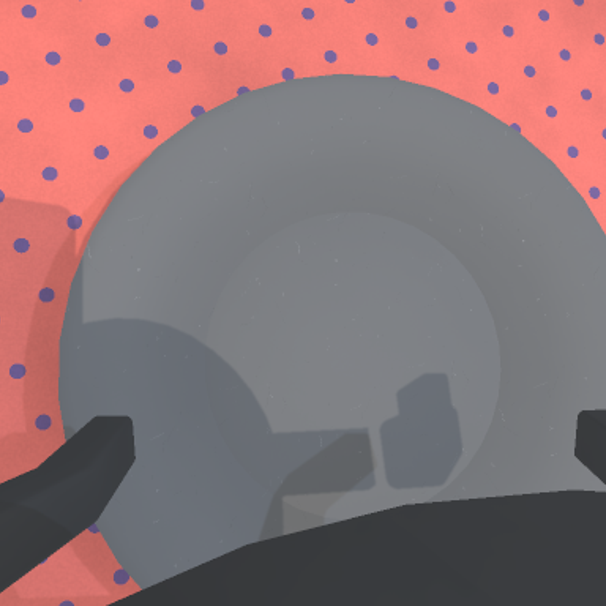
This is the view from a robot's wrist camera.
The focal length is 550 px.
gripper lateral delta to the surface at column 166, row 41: 49 mm to the left.
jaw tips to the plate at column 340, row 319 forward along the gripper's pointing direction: 51 mm.
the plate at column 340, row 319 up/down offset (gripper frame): 12 mm up.
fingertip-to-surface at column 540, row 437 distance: 76 mm.
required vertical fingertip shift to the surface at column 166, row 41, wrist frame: 91 mm up.
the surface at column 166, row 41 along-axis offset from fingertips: 71 mm.
